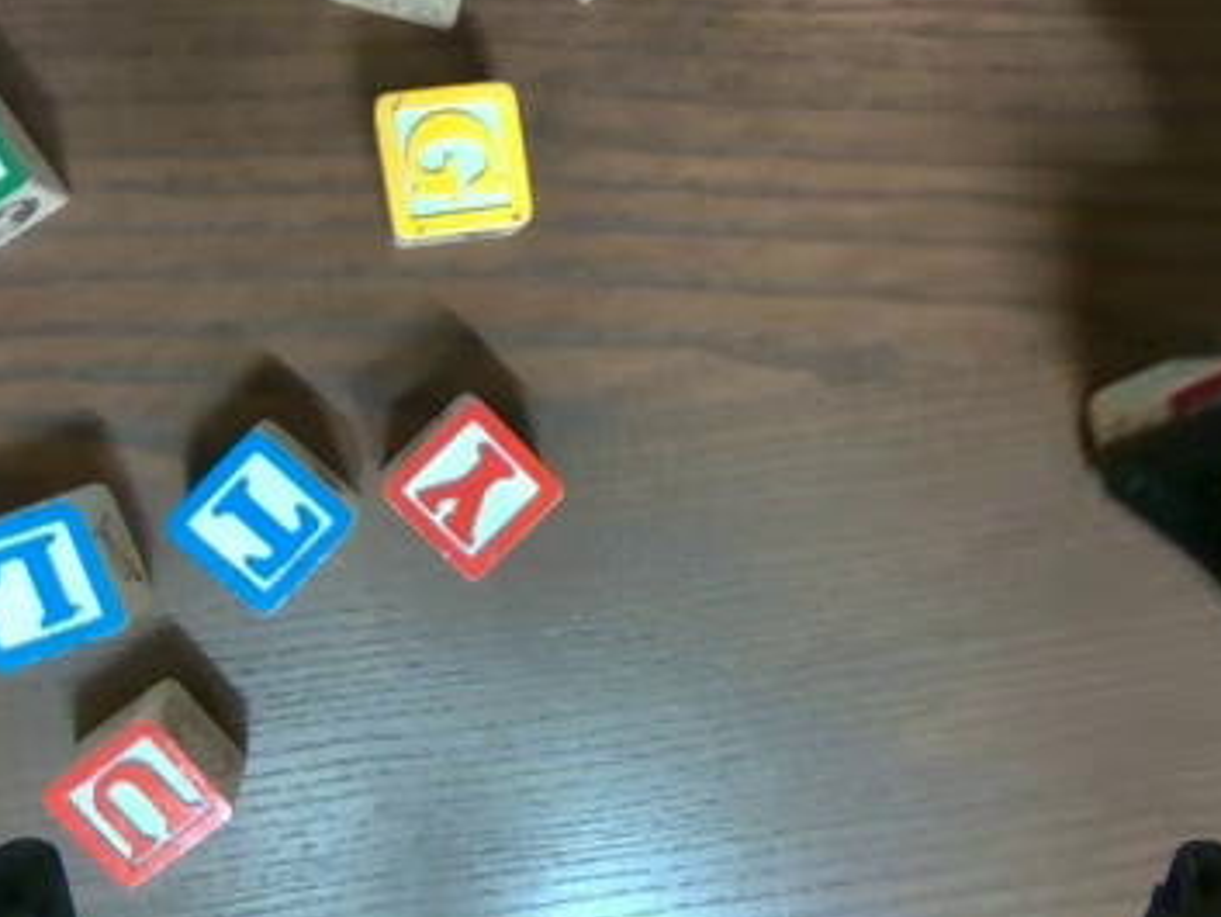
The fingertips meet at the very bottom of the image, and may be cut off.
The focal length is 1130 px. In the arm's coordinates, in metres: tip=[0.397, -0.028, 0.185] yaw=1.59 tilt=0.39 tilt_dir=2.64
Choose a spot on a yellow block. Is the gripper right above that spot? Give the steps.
Yellow block: pixel (451, 143)
Going straight down, the gripper lands at: (452, 577)
Offset right in the image ~ 0.000 m
Offset up in the image ~ 0.094 m
Image right, in the arm's axes = (cos(yaw), sin(yaw)) = (cos(1.59), sin(1.59)) = (-0.019, 1.000)
Image up, in the arm's axes = (-sin(yaw), cos(yaw)) = (-1.000, -0.019)
Move = offset right * image right + offset up * image up = 0.000 * (-0.019, 1.000) + 0.094 * (-1.000, -0.019) = (-0.094, -0.002) m
Target = tip + move = (0.397, -0.028) + (-0.094, -0.002) = (0.303, -0.030) m
Length of the move = sqrt((-0.094)**2 + (-0.002)**2) = 0.094 m
Lined up (within 0.02 m)? 0.094 >= 0.02, so no
